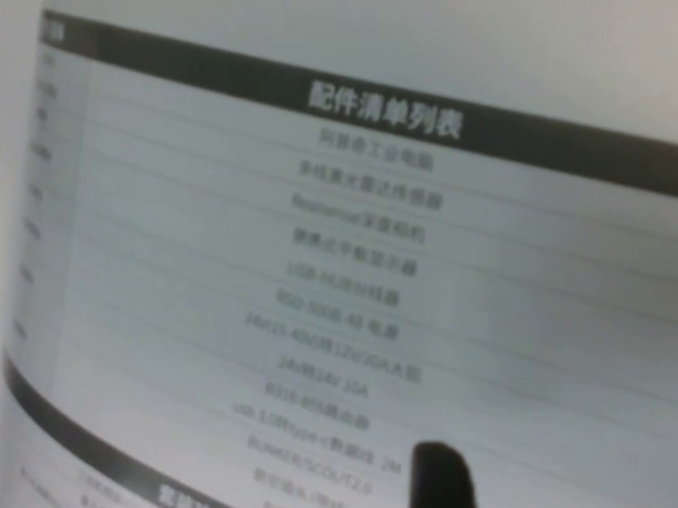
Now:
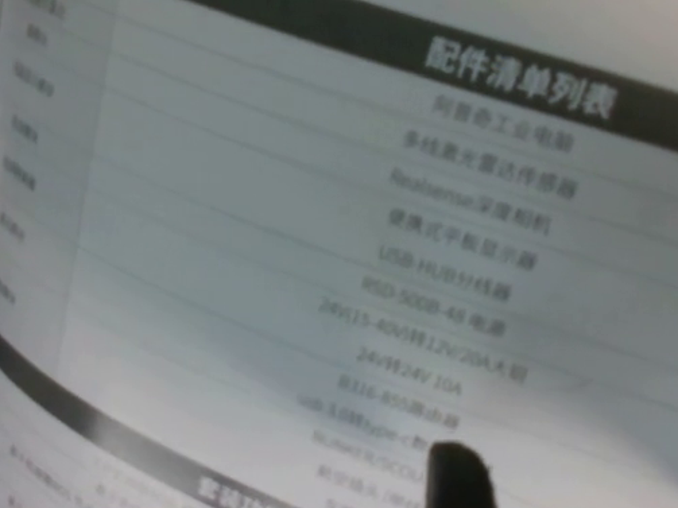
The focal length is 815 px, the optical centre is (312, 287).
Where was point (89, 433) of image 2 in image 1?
[85, 458]
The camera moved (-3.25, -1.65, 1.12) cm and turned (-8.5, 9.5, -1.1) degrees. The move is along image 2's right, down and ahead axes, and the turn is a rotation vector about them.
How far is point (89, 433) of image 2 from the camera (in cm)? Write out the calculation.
Match in image 1: (85, 458)
Lens distortion: small
With the camera's turn undone = (85, 458) rotated by (8.5, -9.5, 1.1) degrees = (-65, 335)
Disparity in x = -65 − 89 = -154 px
Pixels from centre = -65 − 312 = -377 px
Depth = (focal length × move right − pixels from centre × move ahead) / disparity = (815 × (-3.25) − (-377) × 1.12) / (-154) = (-2648.75 − (-422.24)) / (-154) = -2226.51 / (-154) = 14.5 cm
